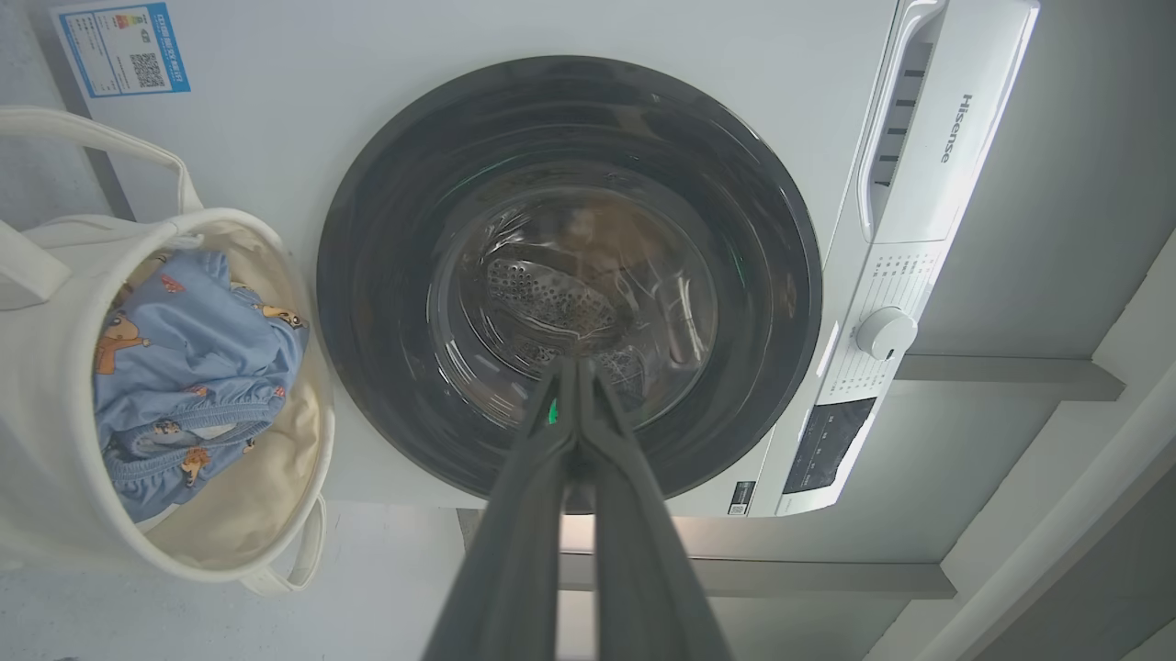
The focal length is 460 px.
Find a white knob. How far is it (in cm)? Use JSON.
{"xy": [885, 333], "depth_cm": 45.8}
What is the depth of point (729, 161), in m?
0.379
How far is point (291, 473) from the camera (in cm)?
49.0
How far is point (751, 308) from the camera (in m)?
0.466
